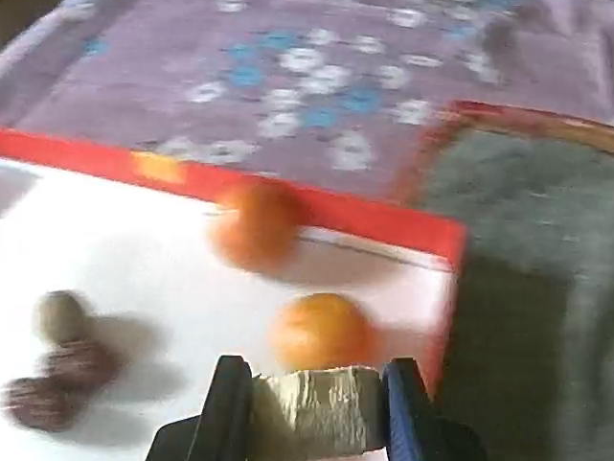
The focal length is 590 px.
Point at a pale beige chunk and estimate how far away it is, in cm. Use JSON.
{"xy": [315, 415], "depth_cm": 10.7}
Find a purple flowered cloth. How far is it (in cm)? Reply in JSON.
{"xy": [321, 61], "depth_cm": 34.9}
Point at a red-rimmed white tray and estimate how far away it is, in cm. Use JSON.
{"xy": [91, 157], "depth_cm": 26.8}
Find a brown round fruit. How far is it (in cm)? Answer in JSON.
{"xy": [57, 319], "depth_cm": 20.3}
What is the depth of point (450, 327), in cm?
22.4
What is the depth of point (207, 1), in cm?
40.5
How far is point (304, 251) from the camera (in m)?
0.246
